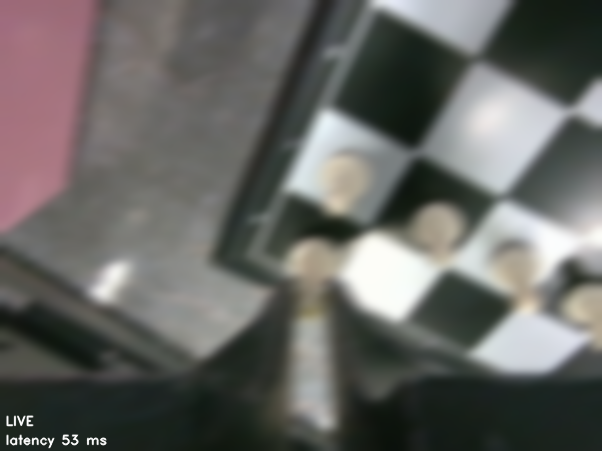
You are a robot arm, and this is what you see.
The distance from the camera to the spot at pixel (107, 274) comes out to 9 in.
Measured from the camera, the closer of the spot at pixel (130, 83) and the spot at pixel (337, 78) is the spot at pixel (337, 78).
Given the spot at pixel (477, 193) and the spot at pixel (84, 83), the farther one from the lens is the spot at pixel (84, 83).
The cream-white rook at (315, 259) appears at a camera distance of 6 in.
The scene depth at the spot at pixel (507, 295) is 6 in.
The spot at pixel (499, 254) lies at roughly 6 in from the camera.
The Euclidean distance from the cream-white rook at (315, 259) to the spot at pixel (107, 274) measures 5 in.
